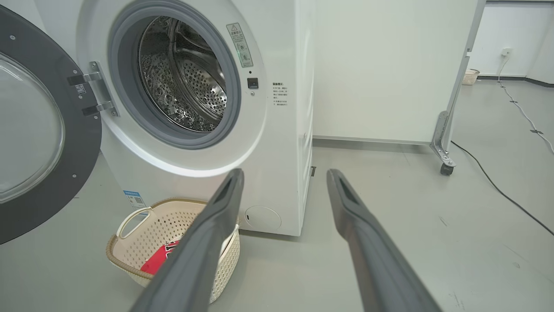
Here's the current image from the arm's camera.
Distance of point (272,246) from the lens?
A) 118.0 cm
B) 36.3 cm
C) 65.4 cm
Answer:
C
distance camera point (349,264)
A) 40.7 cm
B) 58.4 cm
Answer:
B
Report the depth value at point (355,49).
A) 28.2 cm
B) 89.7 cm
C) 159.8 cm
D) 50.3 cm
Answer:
B
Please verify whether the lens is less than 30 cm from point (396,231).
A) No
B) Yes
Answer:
A
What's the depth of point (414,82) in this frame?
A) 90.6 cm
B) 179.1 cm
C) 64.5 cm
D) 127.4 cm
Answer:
A
